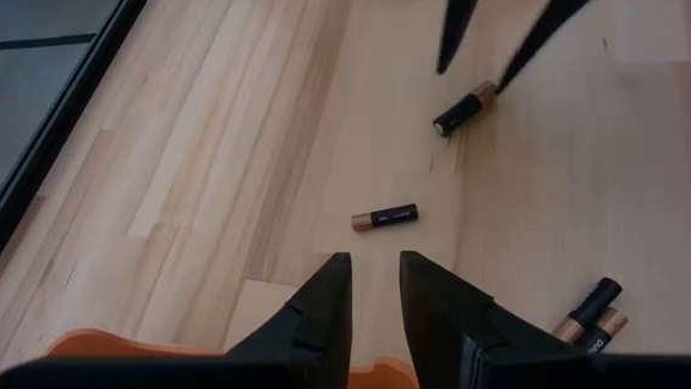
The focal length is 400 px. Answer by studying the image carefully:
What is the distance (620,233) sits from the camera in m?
0.22

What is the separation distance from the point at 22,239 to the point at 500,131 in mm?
411

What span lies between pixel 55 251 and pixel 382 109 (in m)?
0.30

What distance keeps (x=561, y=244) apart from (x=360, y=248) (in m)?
0.12

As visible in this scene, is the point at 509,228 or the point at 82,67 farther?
the point at 82,67

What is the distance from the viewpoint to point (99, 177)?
13.94 inches

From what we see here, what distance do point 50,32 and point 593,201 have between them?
2956 mm

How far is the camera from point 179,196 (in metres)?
0.32

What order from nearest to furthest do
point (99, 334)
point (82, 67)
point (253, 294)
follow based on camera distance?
1. point (99, 334)
2. point (253, 294)
3. point (82, 67)

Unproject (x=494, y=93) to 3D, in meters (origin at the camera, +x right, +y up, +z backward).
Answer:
(0.105, 0.071, -0.283)

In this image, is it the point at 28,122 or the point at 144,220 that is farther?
the point at 28,122

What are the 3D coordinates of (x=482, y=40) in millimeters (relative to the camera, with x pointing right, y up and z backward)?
(106, 119, -311)

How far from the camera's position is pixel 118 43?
1.457 feet

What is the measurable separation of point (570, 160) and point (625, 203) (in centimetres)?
3.9

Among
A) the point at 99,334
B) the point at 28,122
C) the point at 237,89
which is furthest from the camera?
the point at 28,122

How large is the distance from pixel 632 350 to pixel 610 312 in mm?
20

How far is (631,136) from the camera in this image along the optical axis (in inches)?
9.69

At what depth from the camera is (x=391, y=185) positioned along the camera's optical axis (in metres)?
0.27

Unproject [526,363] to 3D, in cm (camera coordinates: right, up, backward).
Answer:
(2.2, -2.0, -4.7)

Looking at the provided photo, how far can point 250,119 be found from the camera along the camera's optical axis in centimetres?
33.8

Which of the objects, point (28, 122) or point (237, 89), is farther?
point (28, 122)

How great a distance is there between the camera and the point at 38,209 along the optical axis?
0.36 meters

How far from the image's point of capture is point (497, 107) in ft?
0.92
